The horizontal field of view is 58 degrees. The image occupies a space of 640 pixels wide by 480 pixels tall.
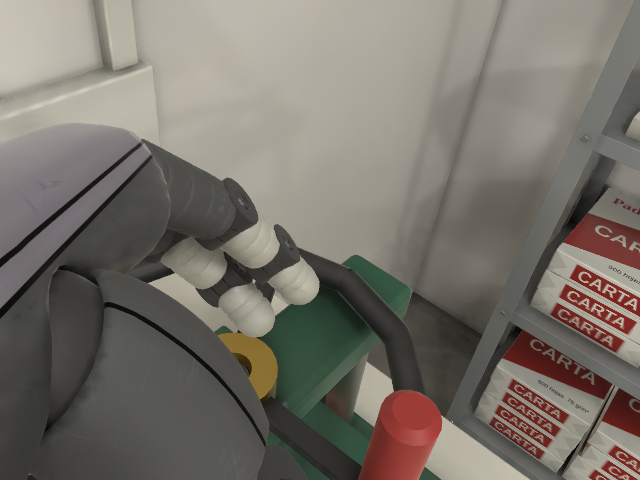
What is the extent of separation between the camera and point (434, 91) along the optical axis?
47.26 inches

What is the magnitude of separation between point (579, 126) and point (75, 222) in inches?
36.02

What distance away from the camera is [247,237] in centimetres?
16.8

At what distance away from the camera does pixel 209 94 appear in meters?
0.694

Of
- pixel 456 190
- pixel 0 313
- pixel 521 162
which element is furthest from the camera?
pixel 456 190

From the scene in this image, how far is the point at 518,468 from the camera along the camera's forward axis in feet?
4.381

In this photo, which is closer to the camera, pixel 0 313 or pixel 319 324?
pixel 0 313

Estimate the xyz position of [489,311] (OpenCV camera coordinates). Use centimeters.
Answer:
(48.9, 20.6, 167.5)

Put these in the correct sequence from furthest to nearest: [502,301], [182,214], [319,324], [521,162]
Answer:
[521,162], [502,301], [319,324], [182,214]

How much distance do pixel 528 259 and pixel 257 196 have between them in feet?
1.669

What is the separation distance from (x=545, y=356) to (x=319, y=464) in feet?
3.890

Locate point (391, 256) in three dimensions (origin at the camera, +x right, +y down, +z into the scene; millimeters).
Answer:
(186, 43, 1508)

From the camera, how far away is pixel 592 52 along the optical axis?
1172 mm

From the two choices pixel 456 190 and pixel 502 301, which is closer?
pixel 502 301

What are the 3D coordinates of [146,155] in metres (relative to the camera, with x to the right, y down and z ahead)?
(-0.035, -0.017, 0.118)

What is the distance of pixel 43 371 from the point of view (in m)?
0.064

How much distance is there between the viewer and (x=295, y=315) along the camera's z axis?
34.4 centimetres

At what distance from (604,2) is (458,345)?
3.187 ft

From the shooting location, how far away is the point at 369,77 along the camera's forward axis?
96.7cm

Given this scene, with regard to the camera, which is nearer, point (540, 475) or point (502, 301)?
point (502, 301)

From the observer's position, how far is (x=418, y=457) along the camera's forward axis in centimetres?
20.0

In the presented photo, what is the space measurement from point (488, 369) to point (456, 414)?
192 mm

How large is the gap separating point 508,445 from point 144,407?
1442 millimetres
